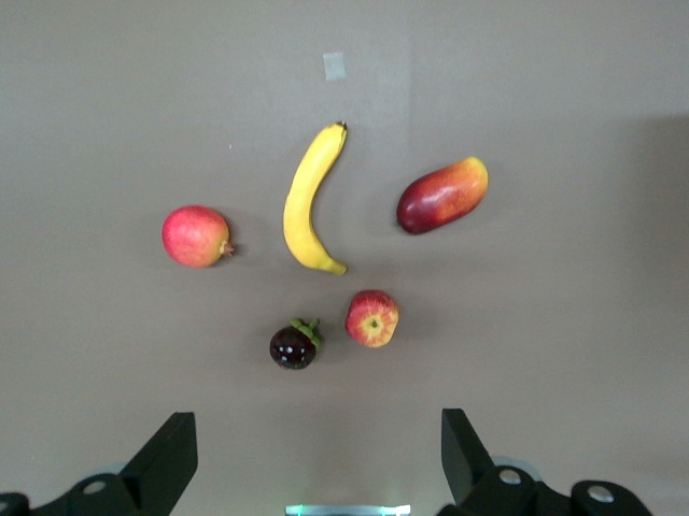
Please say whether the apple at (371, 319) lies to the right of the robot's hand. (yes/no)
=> yes
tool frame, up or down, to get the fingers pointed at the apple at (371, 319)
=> down
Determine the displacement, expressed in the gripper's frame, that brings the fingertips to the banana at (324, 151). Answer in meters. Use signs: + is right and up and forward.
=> (-0.018, 0.165, 0.344)
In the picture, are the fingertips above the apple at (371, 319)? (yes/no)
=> no
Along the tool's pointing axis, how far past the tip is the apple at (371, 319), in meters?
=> 0.343
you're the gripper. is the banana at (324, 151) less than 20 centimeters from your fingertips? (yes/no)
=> no
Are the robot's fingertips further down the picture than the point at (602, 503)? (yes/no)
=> no
